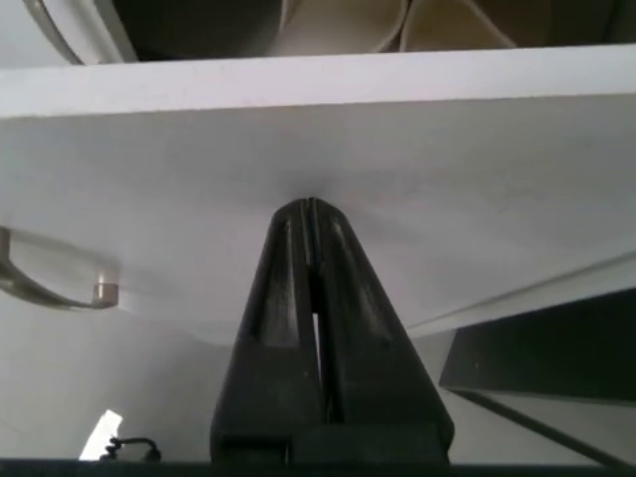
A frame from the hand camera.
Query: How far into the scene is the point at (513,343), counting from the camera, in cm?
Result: About 63 cm from the camera.
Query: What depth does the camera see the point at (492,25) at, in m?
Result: Around 0.33 m.
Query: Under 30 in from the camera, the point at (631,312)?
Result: yes
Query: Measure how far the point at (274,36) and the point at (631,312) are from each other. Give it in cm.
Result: My estimate is 41 cm.
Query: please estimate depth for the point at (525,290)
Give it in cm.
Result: 28 cm from the camera.
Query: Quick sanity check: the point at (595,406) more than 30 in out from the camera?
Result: no
